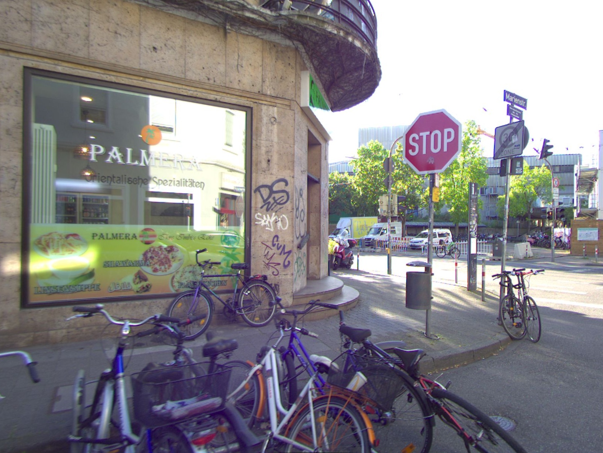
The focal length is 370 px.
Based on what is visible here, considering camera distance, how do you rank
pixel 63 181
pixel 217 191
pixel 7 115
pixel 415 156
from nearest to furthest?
pixel 7 115 < pixel 415 156 < pixel 63 181 < pixel 217 191

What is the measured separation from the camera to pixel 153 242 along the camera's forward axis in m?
5.24

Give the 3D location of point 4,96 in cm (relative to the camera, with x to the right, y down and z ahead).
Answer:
(-342, -144, 443)

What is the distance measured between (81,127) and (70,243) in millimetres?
3116

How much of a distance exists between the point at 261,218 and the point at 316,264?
2.70 meters

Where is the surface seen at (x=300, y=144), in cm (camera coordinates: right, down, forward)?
(-1, -142, 672)

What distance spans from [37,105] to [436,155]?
5.99 meters

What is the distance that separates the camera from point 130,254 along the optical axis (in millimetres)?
5119

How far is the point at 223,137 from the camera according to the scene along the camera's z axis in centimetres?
756

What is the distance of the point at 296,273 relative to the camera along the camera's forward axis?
6561 millimetres

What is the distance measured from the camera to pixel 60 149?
8.69 meters

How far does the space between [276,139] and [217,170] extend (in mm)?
4800

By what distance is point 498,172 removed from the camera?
22.1ft

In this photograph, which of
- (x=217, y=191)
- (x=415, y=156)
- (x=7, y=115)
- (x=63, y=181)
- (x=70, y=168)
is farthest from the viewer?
(x=217, y=191)

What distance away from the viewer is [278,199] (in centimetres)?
605

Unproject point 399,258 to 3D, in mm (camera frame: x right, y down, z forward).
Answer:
(5608, 1769, 20957)

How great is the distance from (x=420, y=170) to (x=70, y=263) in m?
4.91

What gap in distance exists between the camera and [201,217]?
10172 millimetres

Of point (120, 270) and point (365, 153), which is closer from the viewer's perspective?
point (120, 270)

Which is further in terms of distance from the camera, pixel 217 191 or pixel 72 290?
pixel 217 191

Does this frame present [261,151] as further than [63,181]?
No

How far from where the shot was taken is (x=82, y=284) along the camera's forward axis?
16.0ft

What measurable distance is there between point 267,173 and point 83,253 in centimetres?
276
